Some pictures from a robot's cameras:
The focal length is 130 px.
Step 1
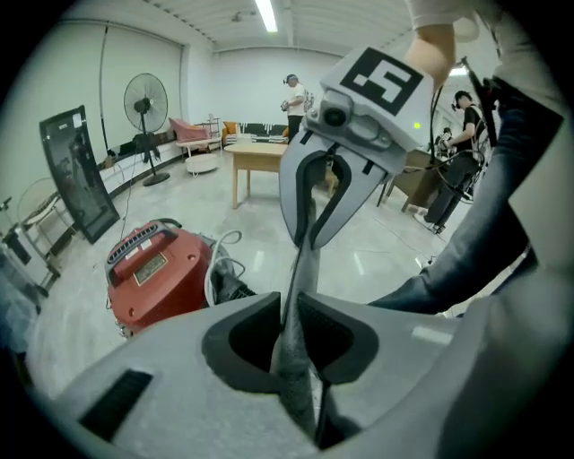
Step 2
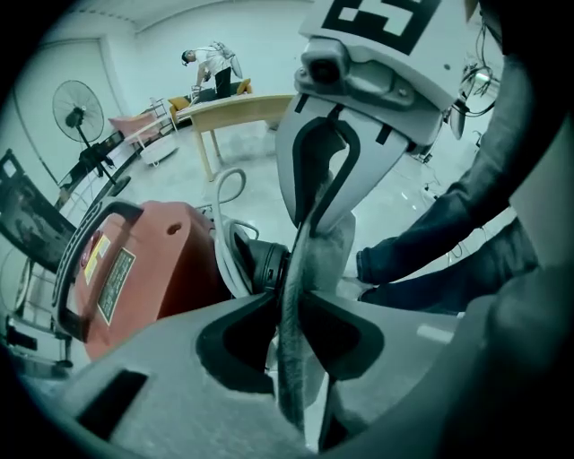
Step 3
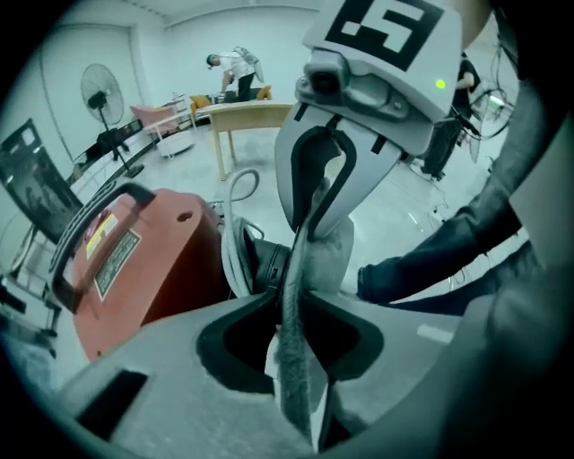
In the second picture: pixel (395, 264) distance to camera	13.7 inches
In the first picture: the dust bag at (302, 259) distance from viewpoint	4.7 inches
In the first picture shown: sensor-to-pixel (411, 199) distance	51.1 inches
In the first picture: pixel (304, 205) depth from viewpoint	5.3 inches
